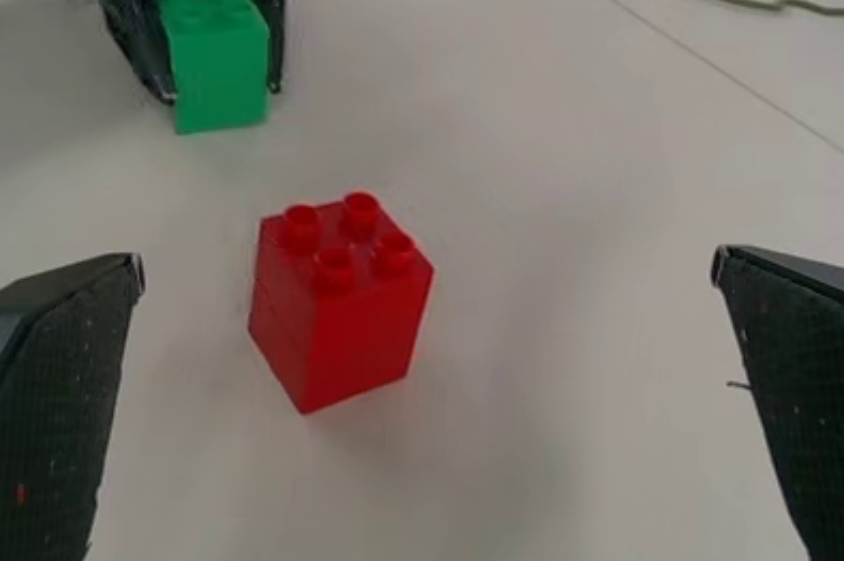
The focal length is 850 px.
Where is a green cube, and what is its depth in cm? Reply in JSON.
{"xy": [215, 26], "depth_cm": 27.2}
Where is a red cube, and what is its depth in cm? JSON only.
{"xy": [343, 279], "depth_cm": 18.6}
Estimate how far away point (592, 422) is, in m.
0.215
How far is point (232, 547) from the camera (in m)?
0.173
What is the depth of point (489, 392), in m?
0.219
